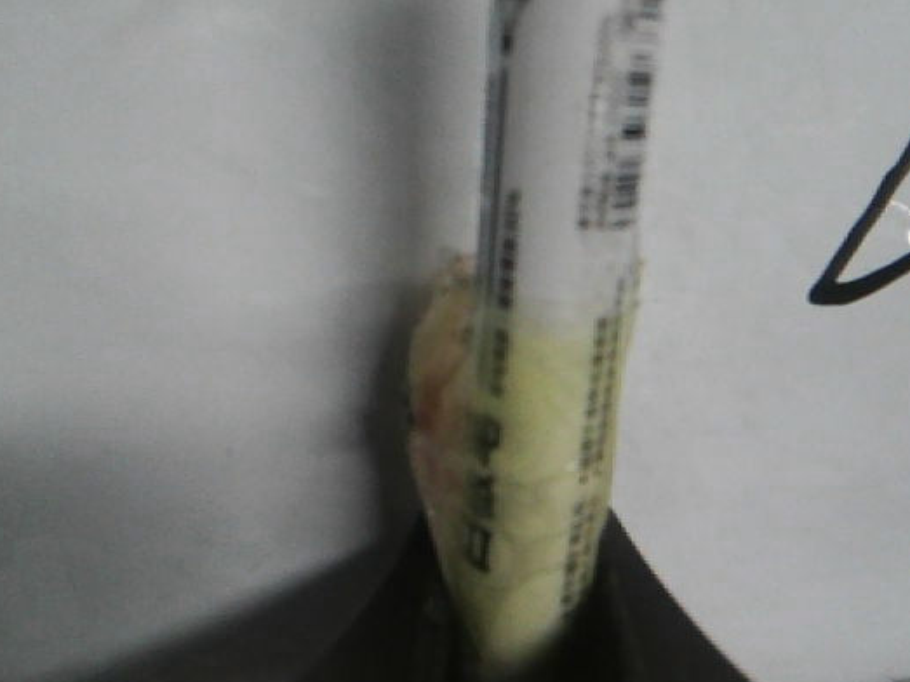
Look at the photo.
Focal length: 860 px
### If I want the jaws centered on the yellowish wrapping at [519, 465] vertically in the wrist view, how far up or down do I go? No need to be exact.
3 cm up

